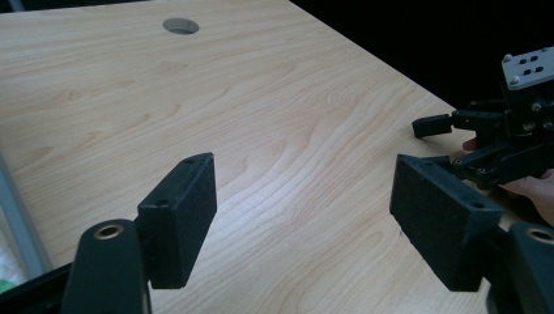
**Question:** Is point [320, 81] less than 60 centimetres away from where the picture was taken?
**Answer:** Yes

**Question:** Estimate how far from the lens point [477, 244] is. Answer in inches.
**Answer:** 2.6 inches

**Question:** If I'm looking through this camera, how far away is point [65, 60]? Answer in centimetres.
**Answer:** 30.5 centimetres

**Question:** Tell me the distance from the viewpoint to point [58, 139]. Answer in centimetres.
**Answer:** 24.0 centimetres

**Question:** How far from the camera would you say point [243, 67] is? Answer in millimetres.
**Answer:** 370 millimetres

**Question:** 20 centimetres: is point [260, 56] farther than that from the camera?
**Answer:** Yes

